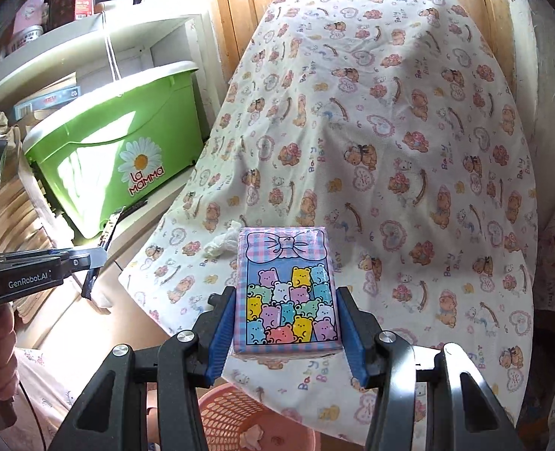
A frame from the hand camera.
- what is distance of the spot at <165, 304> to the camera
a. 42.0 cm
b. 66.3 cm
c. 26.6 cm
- c
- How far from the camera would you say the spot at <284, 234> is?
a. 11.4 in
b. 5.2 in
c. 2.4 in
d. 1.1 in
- b
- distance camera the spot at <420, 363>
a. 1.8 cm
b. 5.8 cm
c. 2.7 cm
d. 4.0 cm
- b
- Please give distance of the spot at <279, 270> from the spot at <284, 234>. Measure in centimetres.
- 2.3 cm.
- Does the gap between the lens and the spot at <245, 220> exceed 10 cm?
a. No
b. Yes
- b
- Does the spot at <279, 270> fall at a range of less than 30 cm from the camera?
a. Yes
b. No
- a
